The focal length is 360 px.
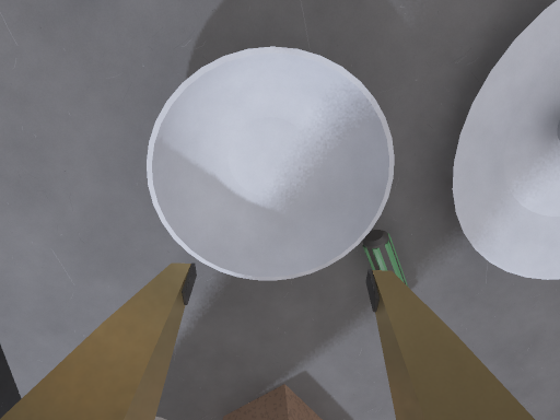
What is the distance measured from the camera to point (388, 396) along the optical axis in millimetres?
387

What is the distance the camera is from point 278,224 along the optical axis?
27.0 centimetres

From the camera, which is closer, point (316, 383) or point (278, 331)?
point (278, 331)

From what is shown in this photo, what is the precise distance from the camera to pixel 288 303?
0.32 m

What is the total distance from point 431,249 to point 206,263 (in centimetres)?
18.9

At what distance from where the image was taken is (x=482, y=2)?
0.23 m

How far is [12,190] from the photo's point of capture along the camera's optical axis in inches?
9.98

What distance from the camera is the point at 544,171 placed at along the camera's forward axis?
27.6 cm

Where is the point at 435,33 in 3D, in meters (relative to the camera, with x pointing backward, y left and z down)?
(-0.230, -0.099, -0.112)

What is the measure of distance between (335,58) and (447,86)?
0.08 meters

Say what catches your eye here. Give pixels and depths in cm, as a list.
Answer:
- bowl (270, 163): 25.6 cm
- screwdriver (382, 253): 27.7 cm

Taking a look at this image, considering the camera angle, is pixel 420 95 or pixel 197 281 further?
pixel 197 281

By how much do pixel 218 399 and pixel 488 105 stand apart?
1.159 ft

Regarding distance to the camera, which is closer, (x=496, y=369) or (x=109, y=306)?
(x=109, y=306)

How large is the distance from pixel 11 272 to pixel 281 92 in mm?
250

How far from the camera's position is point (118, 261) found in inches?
11.26

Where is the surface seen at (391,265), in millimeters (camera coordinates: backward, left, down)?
(-283, -87, 43)

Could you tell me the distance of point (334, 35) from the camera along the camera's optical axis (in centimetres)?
22.6
